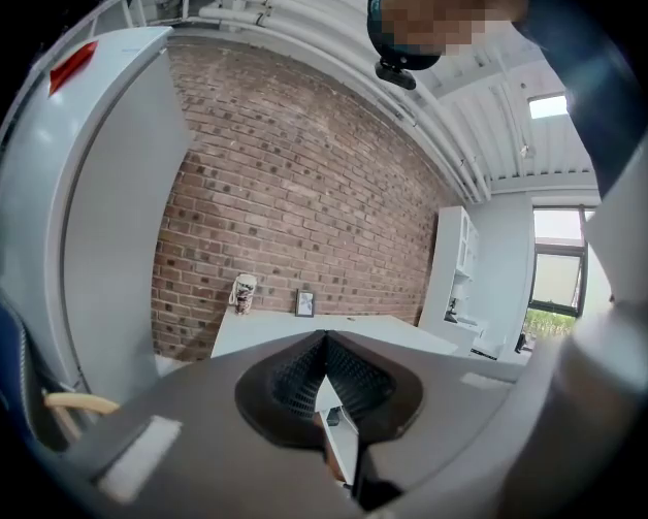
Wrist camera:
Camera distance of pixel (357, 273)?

Approximately 104.1 cm

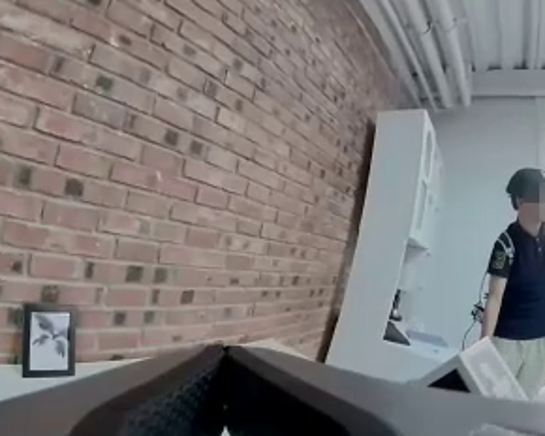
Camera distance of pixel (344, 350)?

Approximately 135.8 cm

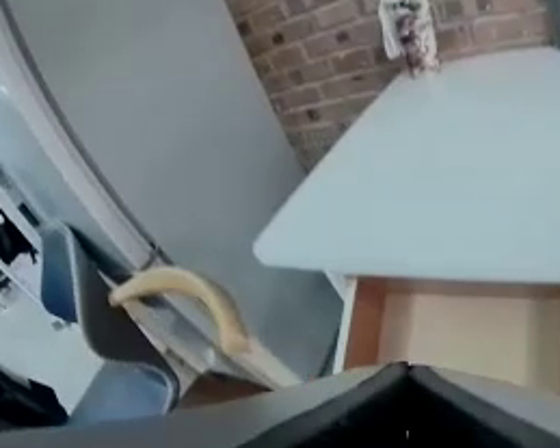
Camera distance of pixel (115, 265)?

Approximately 67.9 cm

